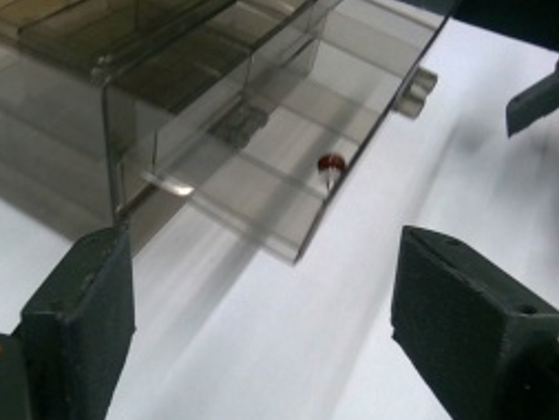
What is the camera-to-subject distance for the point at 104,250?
0.276 ft

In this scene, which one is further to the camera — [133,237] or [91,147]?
[133,237]

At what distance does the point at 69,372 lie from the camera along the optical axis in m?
0.066

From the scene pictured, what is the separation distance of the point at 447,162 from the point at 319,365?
18.5 centimetres

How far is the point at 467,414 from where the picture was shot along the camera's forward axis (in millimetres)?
81

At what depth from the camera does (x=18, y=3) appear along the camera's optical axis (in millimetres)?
244

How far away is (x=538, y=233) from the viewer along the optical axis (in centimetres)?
31.0

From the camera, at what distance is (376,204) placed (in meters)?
0.299

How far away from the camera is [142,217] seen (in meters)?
0.223

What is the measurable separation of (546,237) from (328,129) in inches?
5.92

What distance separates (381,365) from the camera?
0.226 meters

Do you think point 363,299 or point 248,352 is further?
point 363,299

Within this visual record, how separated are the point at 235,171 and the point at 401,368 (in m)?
0.131

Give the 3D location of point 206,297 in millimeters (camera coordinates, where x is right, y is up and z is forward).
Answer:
(-36, -43, 230)

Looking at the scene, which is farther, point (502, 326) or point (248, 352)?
point (248, 352)

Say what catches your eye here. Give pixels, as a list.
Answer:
- smoky transparent plastic drawer box [120, 87]
- small red-brown bead [330, 164]

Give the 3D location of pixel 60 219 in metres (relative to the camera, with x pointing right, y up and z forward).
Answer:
(-0.107, -0.005, 0.223)

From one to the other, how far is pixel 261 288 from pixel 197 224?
5.1 cm
